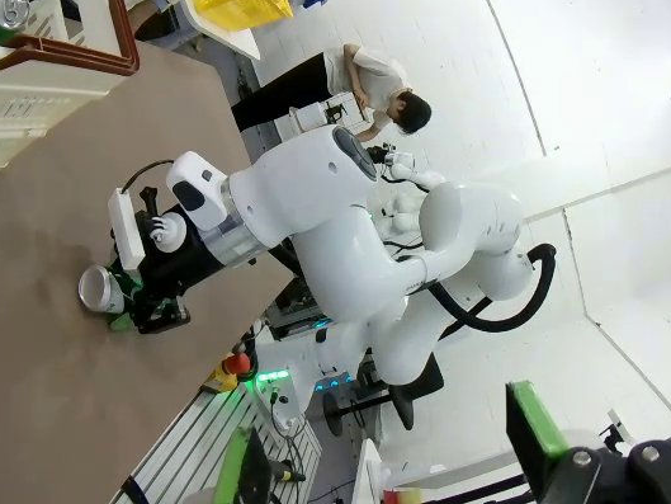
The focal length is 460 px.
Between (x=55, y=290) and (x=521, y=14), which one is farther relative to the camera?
(x=521, y=14)

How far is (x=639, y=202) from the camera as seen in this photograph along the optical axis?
3.780 m

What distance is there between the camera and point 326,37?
4.032m

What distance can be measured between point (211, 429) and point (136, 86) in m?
0.633

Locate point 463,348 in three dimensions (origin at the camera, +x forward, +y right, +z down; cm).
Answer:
(479.3, 139.1, 104.8)

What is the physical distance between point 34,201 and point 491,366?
4.406m

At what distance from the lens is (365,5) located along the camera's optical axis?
12.576 ft

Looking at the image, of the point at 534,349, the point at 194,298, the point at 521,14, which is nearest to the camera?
the point at 194,298

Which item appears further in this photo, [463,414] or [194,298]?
[463,414]

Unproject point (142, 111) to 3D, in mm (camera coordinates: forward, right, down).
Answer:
(696, -322, -235)

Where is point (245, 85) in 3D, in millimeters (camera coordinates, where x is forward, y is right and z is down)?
(4030, -844, -1541)

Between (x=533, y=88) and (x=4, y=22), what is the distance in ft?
13.801

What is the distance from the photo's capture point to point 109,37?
332mm

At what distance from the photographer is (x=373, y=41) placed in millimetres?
3943

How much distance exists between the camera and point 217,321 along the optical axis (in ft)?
2.429

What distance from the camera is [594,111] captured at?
3621mm

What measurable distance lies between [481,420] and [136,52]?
384.2 cm

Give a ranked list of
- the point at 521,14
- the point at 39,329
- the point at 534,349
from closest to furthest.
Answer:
1. the point at 39,329
2. the point at 521,14
3. the point at 534,349

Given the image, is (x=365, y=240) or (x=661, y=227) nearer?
(x=365, y=240)

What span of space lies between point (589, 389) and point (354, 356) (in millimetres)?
3142

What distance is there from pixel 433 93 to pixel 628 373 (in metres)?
3.002

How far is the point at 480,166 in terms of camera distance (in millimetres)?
4113

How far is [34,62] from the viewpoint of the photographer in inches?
9.13
